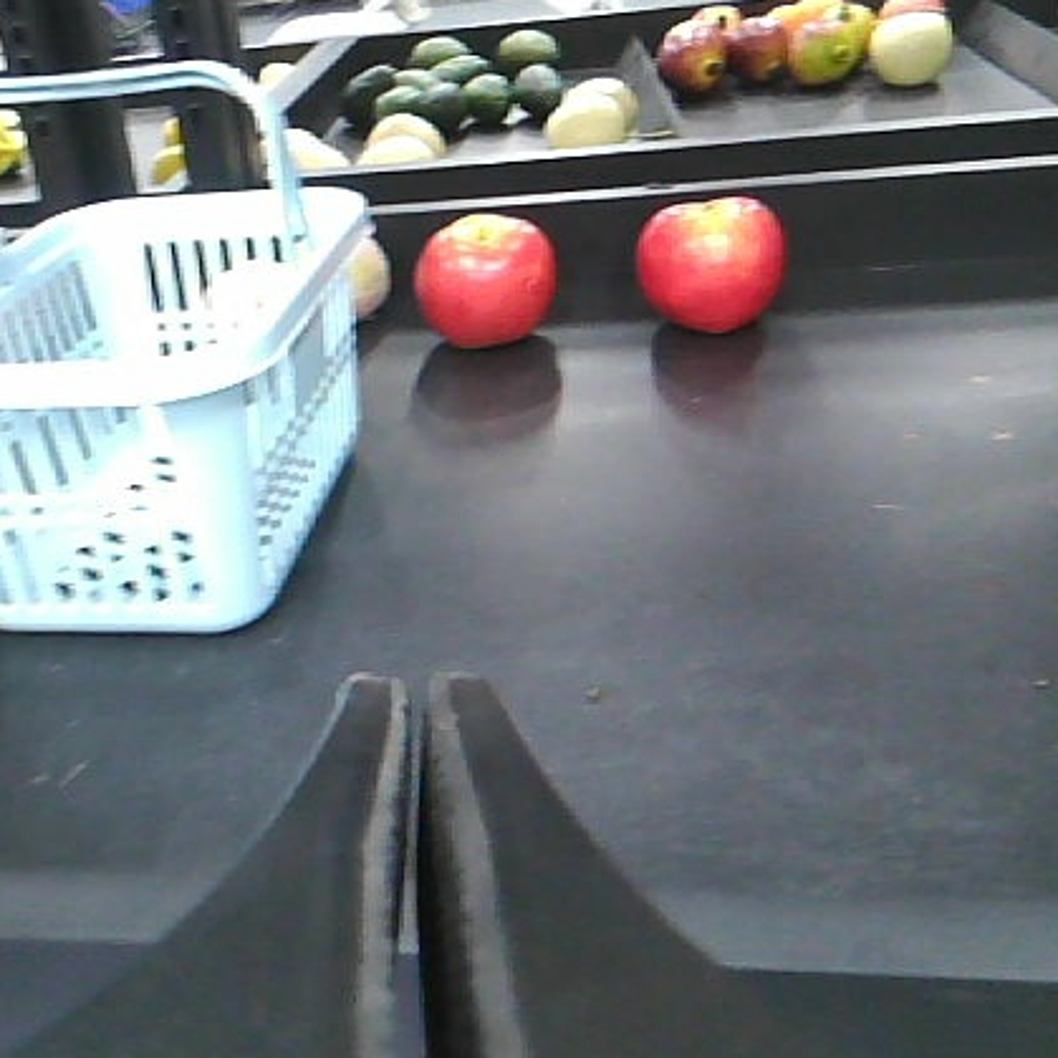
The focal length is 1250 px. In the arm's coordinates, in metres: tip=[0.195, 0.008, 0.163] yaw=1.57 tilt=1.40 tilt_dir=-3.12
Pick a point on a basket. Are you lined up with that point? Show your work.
Basket: at (124, 385)
Where the gripper would land if lowered vertically: below the image
Gap right in the image ≈ -0.127 m
Gap up in the image ≈ 0.368 m
Image right, in the arm's axes = (cos(yaw), sin(yaw)) = (cos(1.57), sin(1.57)) = (0.001, 1.000)
Image up, in the arm's axes = (-sin(yaw), cos(yaw)) = (-1.000, 0.001)
Move = gap right · image right + gap up · image up = -0.127 · (0.001, 1.000) + 0.368 · (-1.000, 0.001) = (-0.368, -0.127) m
New position = tip + move = (0.195, 0.008) + (-0.368, -0.127) = (-0.173, -0.119) m
Distance to move = √((-0.368)² + (-0.127)²) = 0.389 m
Lined up (within 0.02 m)? 0.389 ≥ 0.02, so no
